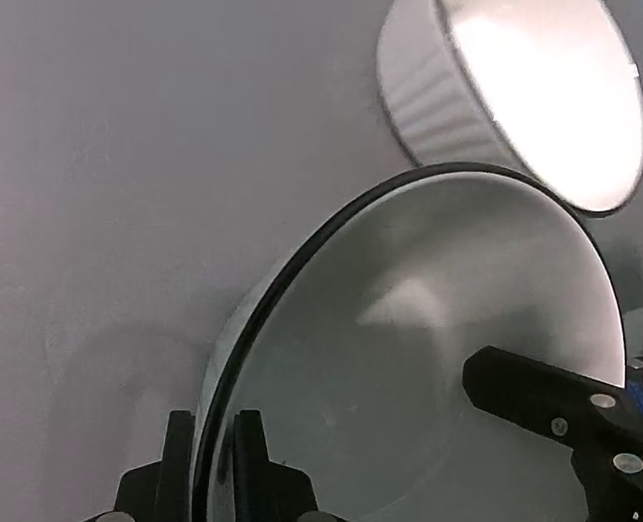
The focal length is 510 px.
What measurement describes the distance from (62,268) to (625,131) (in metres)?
0.20

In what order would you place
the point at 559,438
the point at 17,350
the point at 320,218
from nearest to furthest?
the point at 559,438
the point at 17,350
the point at 320,218

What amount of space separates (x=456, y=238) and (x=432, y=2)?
6.5 cm

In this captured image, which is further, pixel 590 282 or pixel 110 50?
pixel 110 50

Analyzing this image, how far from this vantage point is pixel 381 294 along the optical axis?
13.6 cm

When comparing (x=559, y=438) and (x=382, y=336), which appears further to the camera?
(x=382, y=336)

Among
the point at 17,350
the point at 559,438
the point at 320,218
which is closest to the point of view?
the point at 559,438

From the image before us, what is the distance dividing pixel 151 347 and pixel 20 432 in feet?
0.16

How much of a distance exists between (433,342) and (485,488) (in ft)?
0.15

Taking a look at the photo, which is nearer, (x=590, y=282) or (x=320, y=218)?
(x=590, y=282)

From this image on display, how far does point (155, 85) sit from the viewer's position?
0.499 ft

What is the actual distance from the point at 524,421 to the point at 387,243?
0.06m

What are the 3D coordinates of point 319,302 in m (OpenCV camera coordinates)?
(0.000, 0.011, 0.131)

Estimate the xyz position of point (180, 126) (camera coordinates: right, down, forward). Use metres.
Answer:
(-0.044, -0.044, 0.155)

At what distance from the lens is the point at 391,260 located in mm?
130

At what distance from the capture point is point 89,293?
0.460ft

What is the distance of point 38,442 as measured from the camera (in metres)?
0.13

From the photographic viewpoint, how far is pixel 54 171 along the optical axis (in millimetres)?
138

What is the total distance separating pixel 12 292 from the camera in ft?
0.43

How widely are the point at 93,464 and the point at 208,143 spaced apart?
10.9 centimetres

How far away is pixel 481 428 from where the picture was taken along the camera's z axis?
0.454 feet

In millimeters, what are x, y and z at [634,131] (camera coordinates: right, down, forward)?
(121, -49, 163)

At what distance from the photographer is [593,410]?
9.4cm
